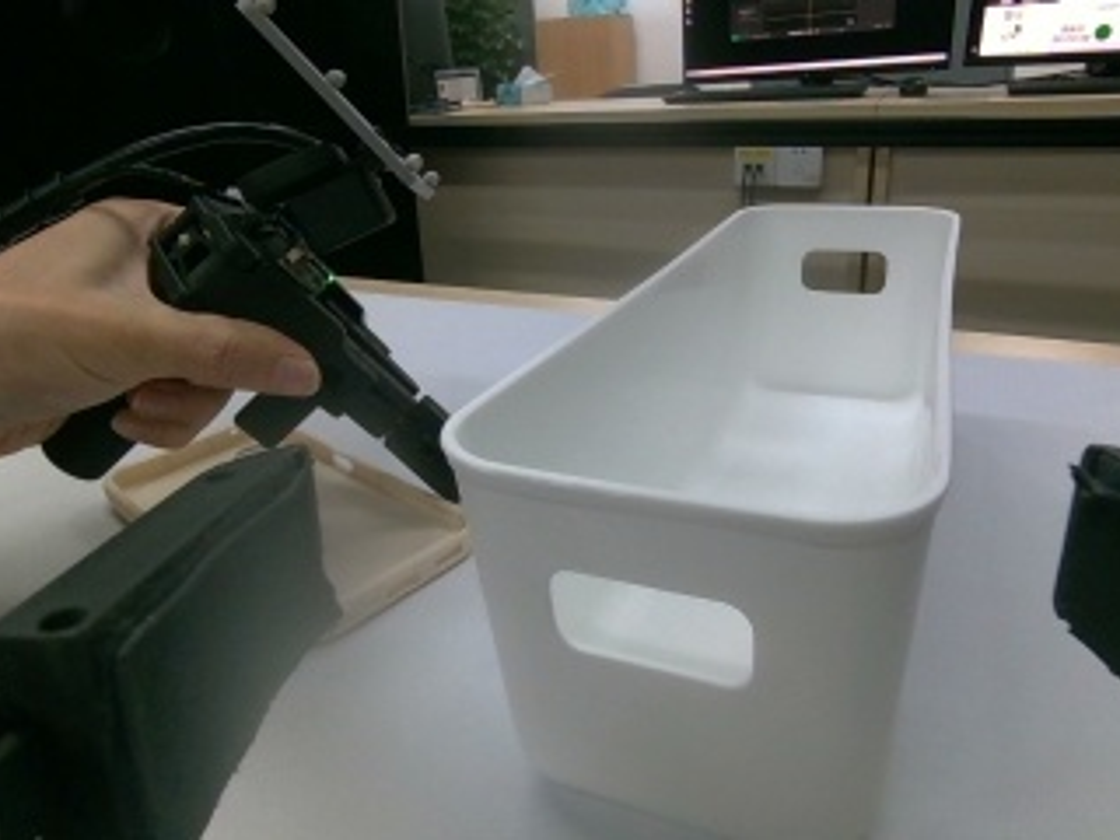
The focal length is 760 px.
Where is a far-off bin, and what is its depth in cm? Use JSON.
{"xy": [705, 460], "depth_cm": 33.4}
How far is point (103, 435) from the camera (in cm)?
25.7
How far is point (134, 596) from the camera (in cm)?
6.0
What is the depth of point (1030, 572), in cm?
26.4
